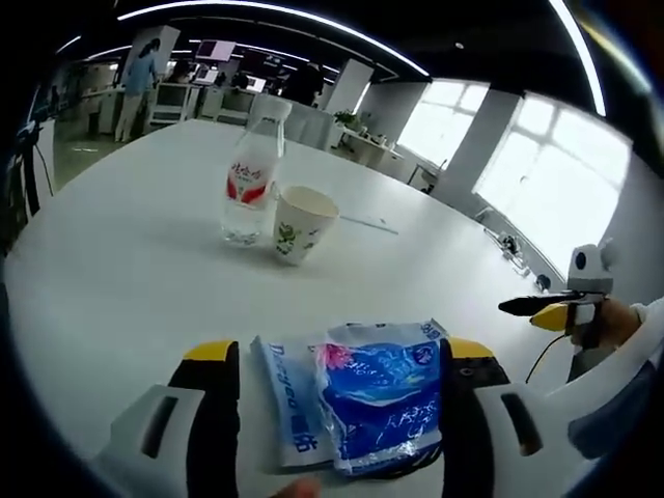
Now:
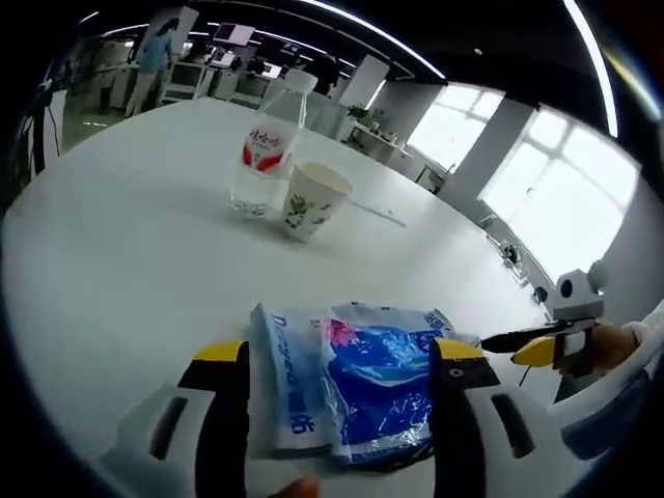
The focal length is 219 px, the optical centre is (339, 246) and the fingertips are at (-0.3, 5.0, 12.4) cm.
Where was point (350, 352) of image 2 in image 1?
[346, 374]
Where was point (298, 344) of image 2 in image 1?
[297, 371]
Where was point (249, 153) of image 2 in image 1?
[233, 186]
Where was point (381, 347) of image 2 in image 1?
[376, 365]
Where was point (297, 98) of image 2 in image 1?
[274, 126]
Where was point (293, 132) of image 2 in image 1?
[273, 162]
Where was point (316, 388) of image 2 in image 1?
[315, 410]
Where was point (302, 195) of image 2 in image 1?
[289, 223]
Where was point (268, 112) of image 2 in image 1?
[248, 143]
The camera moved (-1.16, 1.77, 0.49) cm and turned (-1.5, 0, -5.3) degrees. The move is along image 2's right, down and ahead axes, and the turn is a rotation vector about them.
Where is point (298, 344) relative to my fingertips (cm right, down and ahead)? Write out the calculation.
Match in image 1: (297, 371)
Lens distortion: too large to triangulate
Depth by eye ≈ 13.8 cm
Right of the camera ≈ -2.9 cm
Down from the camera ≈ 6.8 cm
Offset = (right, down, depth) - fingertips = (-2.9, 6.8, 13.8) - (-0.3, 5.0, 12.4) = (-2.6, 1.8, 1.4) cm
Between the fingers? maybe
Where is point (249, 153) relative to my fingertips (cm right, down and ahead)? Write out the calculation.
Match in image 1: (233, 186)
Lens distortion: too large to triangulate
Depth by eye ≈ 19.5 cm
Right of the camera ≈ -9.2 cm
Down from the camera ≈ -9.5 cm
Offset = (right, down, depth) - fingertips = (-9.2, -9.5, 19.5) - (-0.3, 5.0, 12.4) = (-8.9, -14.5, 7.1) cm
Between the fingers? no
